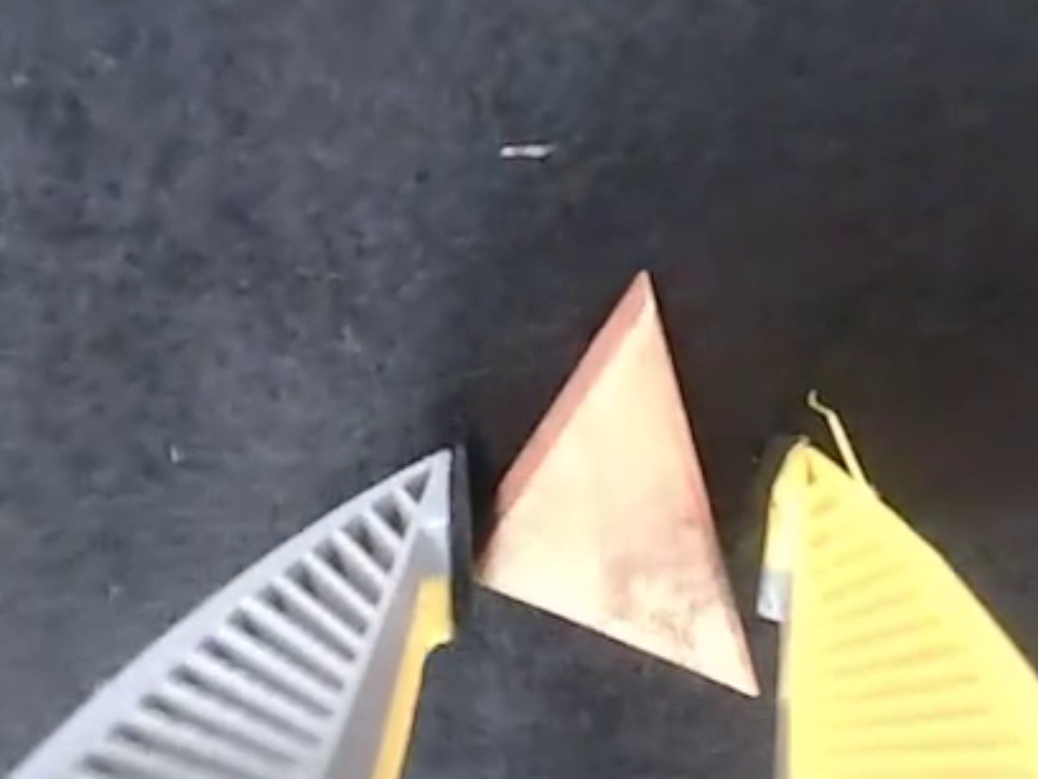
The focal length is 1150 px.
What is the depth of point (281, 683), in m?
0.091
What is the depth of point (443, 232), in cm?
10.4
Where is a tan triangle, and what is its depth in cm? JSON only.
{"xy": [611, 561], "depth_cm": 11.2}
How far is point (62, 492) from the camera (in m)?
0.118
